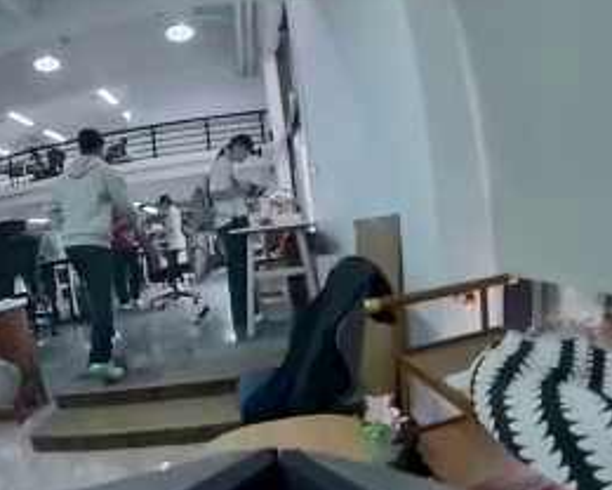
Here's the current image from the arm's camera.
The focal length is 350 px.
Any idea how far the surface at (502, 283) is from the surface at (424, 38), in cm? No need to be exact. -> about 84 centimeters
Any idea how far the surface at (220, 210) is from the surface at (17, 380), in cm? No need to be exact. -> about 263 centimeters
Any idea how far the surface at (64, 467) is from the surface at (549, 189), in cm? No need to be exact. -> about 222 centimeters
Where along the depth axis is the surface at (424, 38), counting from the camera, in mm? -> about 1097 millimeters
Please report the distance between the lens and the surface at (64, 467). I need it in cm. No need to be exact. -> about 129 centimeters
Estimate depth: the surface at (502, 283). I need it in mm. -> about 814 millimeters
